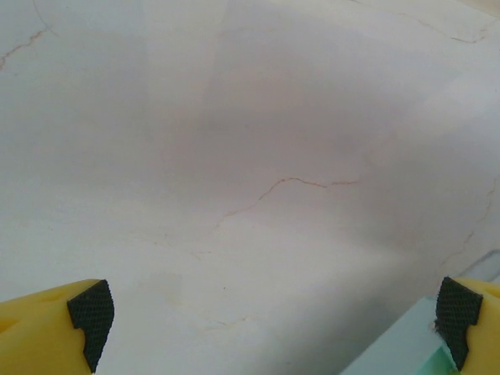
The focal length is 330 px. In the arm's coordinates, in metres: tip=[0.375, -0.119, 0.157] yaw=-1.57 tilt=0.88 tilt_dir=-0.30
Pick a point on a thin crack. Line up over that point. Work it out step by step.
Thin crack: at (38, 34)
Going straight down, the gripper lands at: (204, 300)
Error right in the picture ≈ -0.134 m
Error up in the picture ≈ 0.181 m
Picture right, in the arm's axes = (cos(yaw), sin(yaw)) = (cos(-1.57), sin(-1.57)) = (0.001, -1.000)
Picture up, in the arm's axes = (-sin(yaw), cos(yaw)) = (1.000, 0.001)
Move = error right · picture right + error up · picture up = -0.134 · (0.001, -1.000) + 0.181 · (1.000, 0.001) = (0.181, 0.134) m
New position = tip + move = (0.375, -0.119) + (0.181, 0.134) = (0.556, 0.015) m
Length of the move = √(0.181² + 0.134²) = 0.225 m
Lined up to begin with (within 0.02 m)? 0.225 ≥ 0.02, so no
